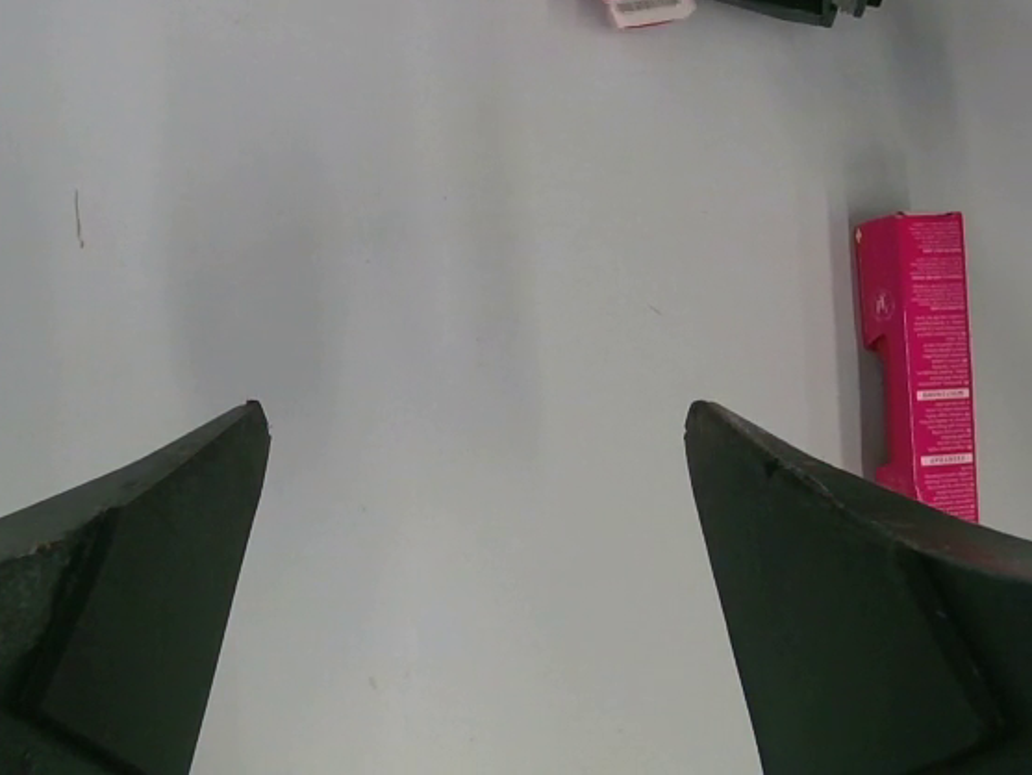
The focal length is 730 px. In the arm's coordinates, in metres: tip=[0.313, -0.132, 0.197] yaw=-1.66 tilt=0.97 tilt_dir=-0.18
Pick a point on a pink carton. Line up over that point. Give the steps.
Pink carton: pixel (910, 256)
Going straight down, the gripper lands at: (425, 406)
Offset right in the image ≈ 0.217 m
Offset up in the image ≈ 0.066 m
Image right, in the arm's axes = (cos(yaw), sin(yaw)) = (cos(-1.66), sin(-1.66)) = (-0.089, -0.996)
Image up, in the arm's axes = (-sin(yaw), cos(yaw)) = (0.996, -0.089)
Move = offset right × image right + offset up × image up = 0.217 × (-0.089, -0.996) + 0.066 × (0.996, -0.089) = (0.046, -0.222) m
Goal = tip + move = (0.313, -0.132) + (0.046, -0.222) = (0.359, -0.354) m
Distance to move = √(0.046² + (-0.222)²) = 0.227 m
Lined up to begin with (within 0.02 m)? 0.227 ≥ 0.02, so no
